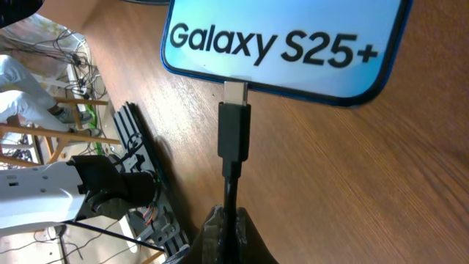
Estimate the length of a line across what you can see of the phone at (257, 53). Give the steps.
Physical span ≈ 7.4 cm
Opposite edges: (160, 53), (396, 53)
Span in the image = 396 - 160 = 236 px
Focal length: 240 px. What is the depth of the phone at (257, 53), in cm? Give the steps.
Depth = focal length × physical span / span in the image = 240 × 7.4 / 236 = 7.5 cm
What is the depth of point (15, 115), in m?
1.347
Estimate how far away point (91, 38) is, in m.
0.658
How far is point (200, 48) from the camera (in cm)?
8.1
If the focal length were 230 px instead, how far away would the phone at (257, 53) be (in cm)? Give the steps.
Depth = focal length × physical span / span in the image = 230 × 7.4 / 236 = 7.2 cm
